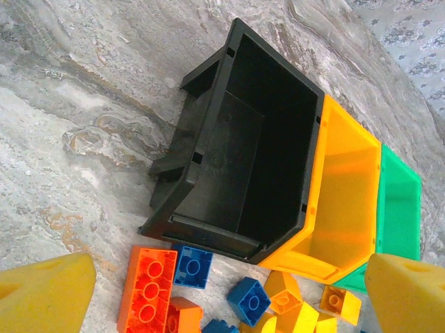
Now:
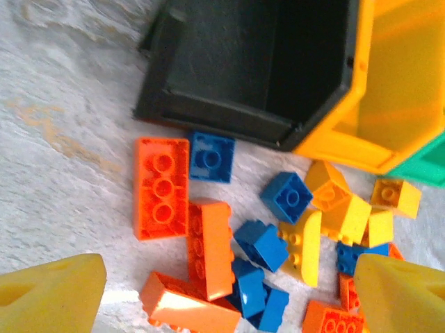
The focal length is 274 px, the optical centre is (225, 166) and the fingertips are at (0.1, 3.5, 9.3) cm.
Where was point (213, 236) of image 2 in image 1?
out of view
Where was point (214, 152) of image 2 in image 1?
[195, 261]
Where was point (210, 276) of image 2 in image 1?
out of view
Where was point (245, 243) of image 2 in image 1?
out of view
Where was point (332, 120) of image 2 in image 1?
[290, 245]
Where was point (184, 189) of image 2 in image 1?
[167, 293]
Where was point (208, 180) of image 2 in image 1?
[187, 284]
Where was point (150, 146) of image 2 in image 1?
[147, 255]
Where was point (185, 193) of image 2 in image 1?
[167, 296]
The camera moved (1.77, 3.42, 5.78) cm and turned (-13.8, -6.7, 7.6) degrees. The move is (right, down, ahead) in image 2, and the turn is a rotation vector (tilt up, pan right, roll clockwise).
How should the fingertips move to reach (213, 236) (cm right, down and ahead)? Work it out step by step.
Same point in image 1: out of view, so can't triangulate
Depth ≈ 18.0 cm
Right of the camera = (x − centre x) × depth / focal length = (213 − 225) × 18.0 / 274 = -0.8 cm
Down from the camera = (y − centre y) × depth / focal length = (236 − 166) × 18.0 / 274 = 4.6 cm
Offset = (right, down, depth) − fingertips = (-0.8, 4.6, 18.0) − (0.1, 3.5, 9.3) = (-0.9, 1.1, 8.7) cm
Would the fingertips close on that exact spot? no
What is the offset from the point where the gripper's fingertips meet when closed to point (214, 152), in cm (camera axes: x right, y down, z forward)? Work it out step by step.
Same point in image 1: (195, 261)
Lens distortion: small
Corrected for the turn = (195, 261) rotated by (13.8, 6.7, -7.6) degrees = (236, 192)
Parallax in y = 192 − 152 = 40 px
Pixels from centre = 192 − 166 = 26 px
Depth = (focal length × move down − pixels from centre × move ahead) / parallax = (274 × 3.42 − 26 × 5.78) / 40 = (937.08 − 150.28) / 40 = 786.8 / 40 = 19.7 cm
Right of the camera = (x − centre x) × depth / focal length = (214 − 225) × 19.7 / 274 = -0.8 cm
Down from the camera = (y − centre y) × depth / focal length = (152 − 166) × 19.7 / 274 = -1.0 cm
Offset = (right, down, depth) − fingertips = (-0.8, -1.0, 19.7) − (0.1, 3.5, 9.3) = (-0.9, -4.5, 10.4) cm
Would the fingertips close on that exact spot? no
